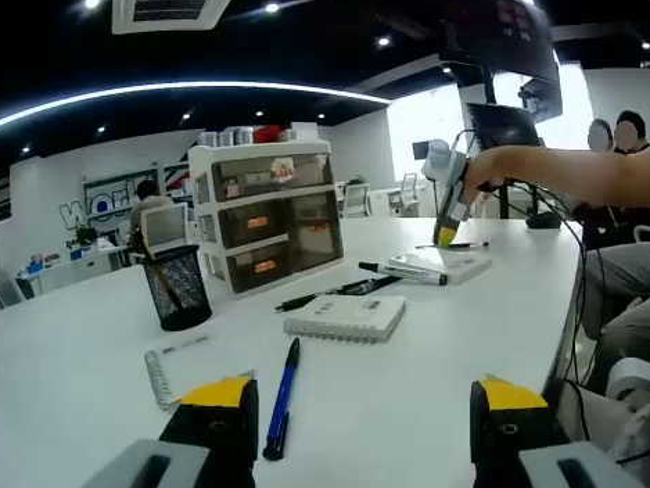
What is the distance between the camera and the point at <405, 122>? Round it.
The point at <405, 122> has a depth from the camera of 5.1 m.
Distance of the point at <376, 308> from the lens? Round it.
The point at <376, 308> sits 0.3 m from the camera.
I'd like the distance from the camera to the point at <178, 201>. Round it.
The point at <178, 201> sits 4.9 m from the camera.
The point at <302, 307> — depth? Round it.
The camera sees the point at <302, 307> at a depth of 0.4 m.
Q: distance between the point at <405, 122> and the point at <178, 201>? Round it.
Going straight from the point at <405, 122> to the point at <178, 201> covers 4.5 m.
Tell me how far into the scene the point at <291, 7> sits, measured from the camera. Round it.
The point at <291, 7> lies at roughly 2.3 m from the camera.
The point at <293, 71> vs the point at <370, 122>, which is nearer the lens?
Of the point at <293, 71> and the point at <370, 122>, the shallower in depth is the point at <293, 71>.
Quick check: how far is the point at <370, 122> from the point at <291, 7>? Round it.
Taking depth into account, the point at <370, 122> and the point at <291, 7> are 3.4 m apart.
